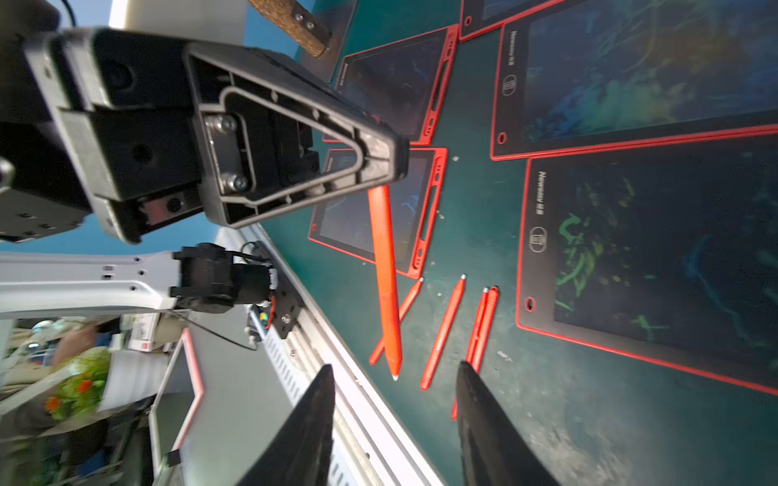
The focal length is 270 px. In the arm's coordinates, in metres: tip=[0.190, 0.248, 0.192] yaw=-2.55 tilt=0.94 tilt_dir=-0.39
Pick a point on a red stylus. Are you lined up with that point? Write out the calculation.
Red stylus: at (482, 304)
Where the gripper would land if lowered straight down: (519, 340)
Gap right in the image ~ -0.028 m
Gap up in the image ~ 0.028 m
Image right, in the arm's axes = (cos(yaw), sin(yaw)) = (cos(-2.55), sin(-2.55)) = (-0.830, -0.558)
Image up, in the arm's axes = (-sin(yaw), cos(yaw)) = (0.558, -0.830)
Move = gap right * image right + gap up * image up = -0.028 * (-0.830, -0.558) + 0.028 * (0.558, -0.830) = (0.039, -0.008) m
New position = tip + move = (0.190, 0.248) + (0.039, -0.008) = (0.229, 0.240) m
Length of the move = sqrt(0.039**2 + (-0.008)**2) = 0.040 m
Lined up (within 0.02 m)? 0.040 >= 0.02, so no
